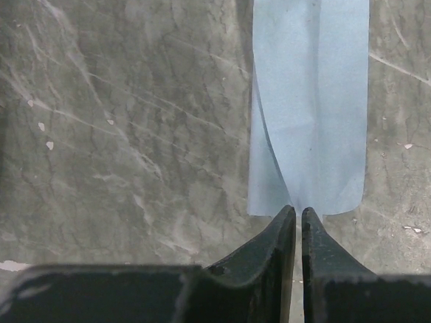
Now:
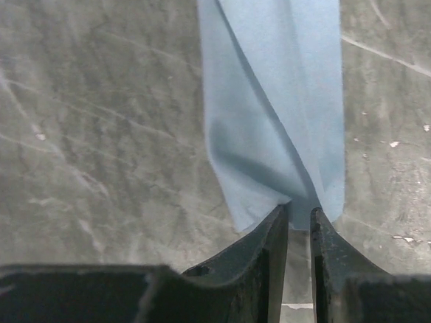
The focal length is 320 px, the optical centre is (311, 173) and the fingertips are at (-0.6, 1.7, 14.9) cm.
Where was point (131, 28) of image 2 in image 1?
[195, 36]
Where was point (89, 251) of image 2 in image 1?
[140, 223]
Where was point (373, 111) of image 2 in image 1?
[392, 117]
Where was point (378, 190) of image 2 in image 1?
[393, 185]
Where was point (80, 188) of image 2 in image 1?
[138, 168]
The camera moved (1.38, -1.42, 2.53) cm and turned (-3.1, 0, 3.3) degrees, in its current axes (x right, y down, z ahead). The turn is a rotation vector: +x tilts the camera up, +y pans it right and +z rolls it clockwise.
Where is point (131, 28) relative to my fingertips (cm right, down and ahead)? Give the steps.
Same point in image 1: (195, 36)
Lens distortion: small
Without the rotation = (195, 36) rotated by (3.1, 0, -3.3) degrees = (184, 22)
Shift in x = 184 - 131 = 53 px
Pixels from centre = 184 - 311 = -127 px
Depth = (focal length * move right - pixels from centre * move ahead) / shift = (320 * 1.38 - (-127) * 2.53) / 53 = (441.6 - (-321.31)) / 53 = 762.91 / 53 = 14.4 cm
Right of the camera = (x - centre x) * depth / focal length = (131 - 311) * 14.4 / 320 = -8.1 cm
Down from the camera = (y - centre y) * depth / focal length = (28 - 173) * 14.4 / 320 = -6.5 cm
From the fingertips = (right, down, depth) - fingertips = (-8.1, -6.5, 14.4) - (-0.6, 1.7, 14.9) = (-7.5, -8.2, -0.5) cm
Between the fingers? no
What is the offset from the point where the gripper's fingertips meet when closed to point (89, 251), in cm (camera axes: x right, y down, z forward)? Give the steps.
Same point in image 1: (140, 223)
Lens distortion: small
Without the rotation = (140, 223) rotated by (3.1, 0, -3.3) degrees = (144, 215)
Shift in x = 144 - 89 = 55 px
Pixels from centre = 144 - 311 = -167 px
Depth = (focal length * move right - pixels from centre * move ahead) / shift = (320 * 1.38 - (-167) * 2.53) / 55 = (441.6 - (-422.51)) / 55 = 864.11 / 55 = 15.7 cm
Right of the camera = (x - centre x) * depth / focal length = (89 - 311) * 15.7 / 320 = -10.9 cm
Down from the camera = (y - centre y) * depth / focal length = (251 - 173) * 15.7 / 320 = 3.8 cm
From the fingertips = (right, down, depth) - fingertips = (-10.9, 3.8, 15.7) - (-0.6, 1.7, 14.9) = (-10.3, 2.1, 0.8) cm
Between the fingers? no
